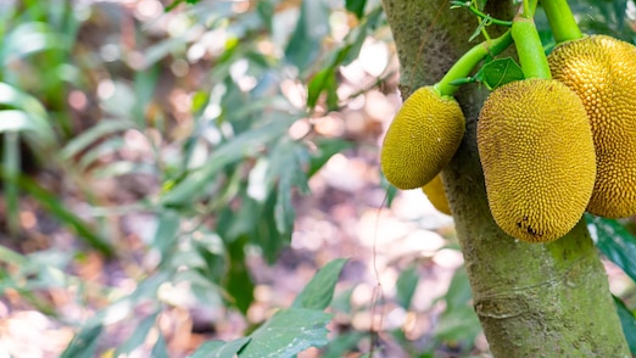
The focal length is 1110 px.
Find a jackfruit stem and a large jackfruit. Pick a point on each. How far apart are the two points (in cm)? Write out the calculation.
Jackfruit stem: pixel (472, 62), depth ≈ 177.5 cm
Large jackfruit: pixel (621, 121), depth ≈ 170.2 cm
Gap in the image plane ≈ 24.2 cm
Depth gap = 177.5 - 170.2 = 7.3 cm
Distance = √(gap in the image plane² + depth gap²) = √(24.2² + 7.3²) = 25.3 cm
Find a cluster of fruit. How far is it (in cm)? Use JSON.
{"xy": [550, 140], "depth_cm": 162.4}
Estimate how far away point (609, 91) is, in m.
1.709
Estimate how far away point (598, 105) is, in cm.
171.2
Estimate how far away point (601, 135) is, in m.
1.719
